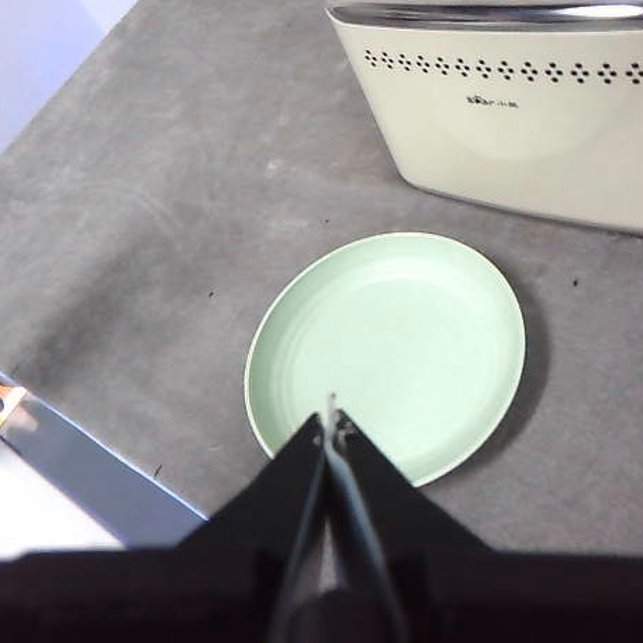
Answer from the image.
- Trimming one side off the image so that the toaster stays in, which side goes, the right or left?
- left
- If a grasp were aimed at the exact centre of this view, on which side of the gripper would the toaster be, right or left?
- right
